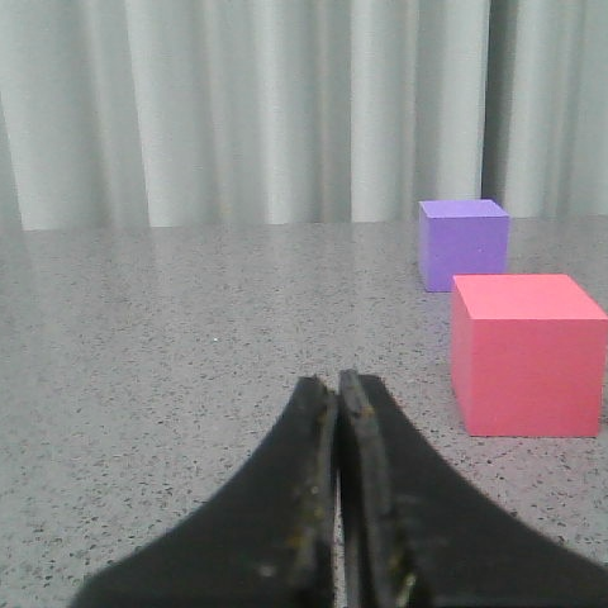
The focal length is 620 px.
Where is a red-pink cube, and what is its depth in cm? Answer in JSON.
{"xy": [530, 332], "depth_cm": 27.8}
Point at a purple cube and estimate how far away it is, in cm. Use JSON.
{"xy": [462, 233], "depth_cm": 46.9}
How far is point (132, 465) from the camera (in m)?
0.283
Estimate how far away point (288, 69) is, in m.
0.663
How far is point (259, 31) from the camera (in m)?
0.647
